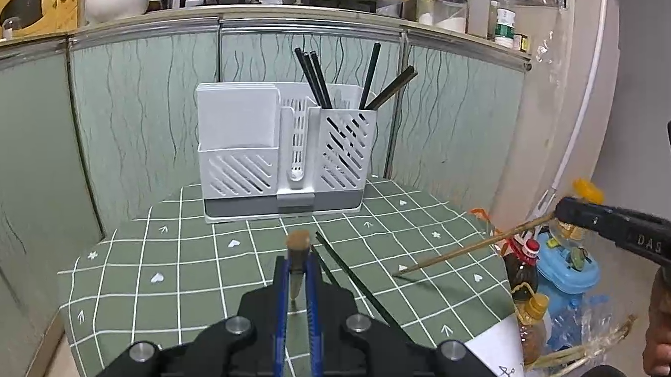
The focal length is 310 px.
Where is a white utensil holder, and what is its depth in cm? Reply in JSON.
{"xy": [312, 164], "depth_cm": 42.3}
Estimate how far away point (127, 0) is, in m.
0.589
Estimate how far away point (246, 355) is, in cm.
6.8
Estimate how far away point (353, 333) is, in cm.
7.2
